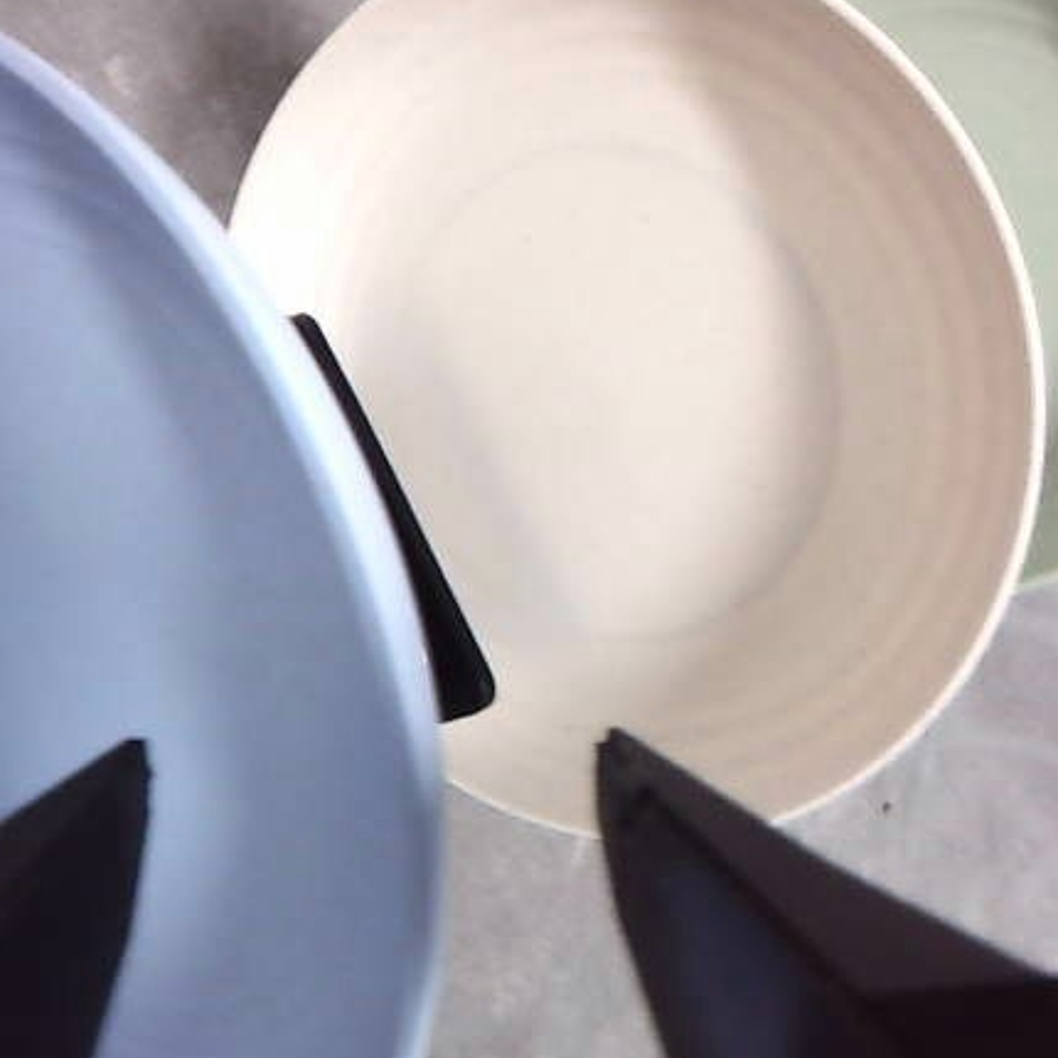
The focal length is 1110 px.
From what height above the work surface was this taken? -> About 0.304 m
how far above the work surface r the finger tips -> About 0.192 m
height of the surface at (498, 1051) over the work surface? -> About 0.000 m
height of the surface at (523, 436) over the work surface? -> About 0.101 m
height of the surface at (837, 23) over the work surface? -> About 0.197 m
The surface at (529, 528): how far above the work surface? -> About 0.093 m
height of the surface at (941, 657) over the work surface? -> About 0.167 m
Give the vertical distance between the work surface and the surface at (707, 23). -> About 0.175 m
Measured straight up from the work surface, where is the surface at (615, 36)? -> About 0.160 m
